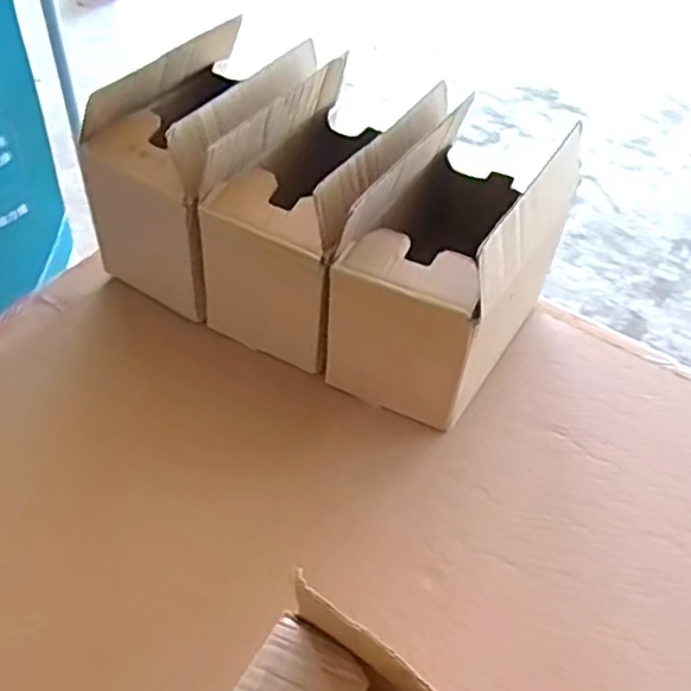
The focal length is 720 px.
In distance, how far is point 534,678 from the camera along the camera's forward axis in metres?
0.553

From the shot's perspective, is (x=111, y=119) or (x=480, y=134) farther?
(x=480, y=134)

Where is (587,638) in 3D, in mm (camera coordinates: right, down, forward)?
(190, 230, 568)

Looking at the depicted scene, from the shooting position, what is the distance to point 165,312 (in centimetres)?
74.8

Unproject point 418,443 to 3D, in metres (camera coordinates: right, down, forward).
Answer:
(0.069, 0.092, 0.680)

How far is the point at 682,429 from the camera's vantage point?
27.31 inches

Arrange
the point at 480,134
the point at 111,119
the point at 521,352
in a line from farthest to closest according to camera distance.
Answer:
1. the point at 480,134
2. the point at 521,352
3. the point at 111,119

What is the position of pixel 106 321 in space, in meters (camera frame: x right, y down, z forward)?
(-0.244, -0.025, 0.737)

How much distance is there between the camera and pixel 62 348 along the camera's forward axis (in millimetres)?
710

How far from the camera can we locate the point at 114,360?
710 mm

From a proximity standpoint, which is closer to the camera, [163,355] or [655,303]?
[163,355]

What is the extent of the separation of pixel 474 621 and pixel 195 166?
443 mm

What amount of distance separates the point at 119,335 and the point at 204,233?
0.150 meters

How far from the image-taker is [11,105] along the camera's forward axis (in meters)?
0.909

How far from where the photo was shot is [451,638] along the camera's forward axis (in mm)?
565

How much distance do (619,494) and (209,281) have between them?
42.8 cm

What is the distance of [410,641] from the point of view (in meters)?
0.551

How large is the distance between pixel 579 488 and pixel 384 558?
189 millimetres

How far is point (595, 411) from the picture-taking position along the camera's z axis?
0.703m

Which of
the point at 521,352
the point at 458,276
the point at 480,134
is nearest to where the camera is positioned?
the point at 458,276

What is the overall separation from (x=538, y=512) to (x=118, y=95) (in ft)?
1.750

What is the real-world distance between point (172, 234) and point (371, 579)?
1.217 ft

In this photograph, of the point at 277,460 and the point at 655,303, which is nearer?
the point at 277,460
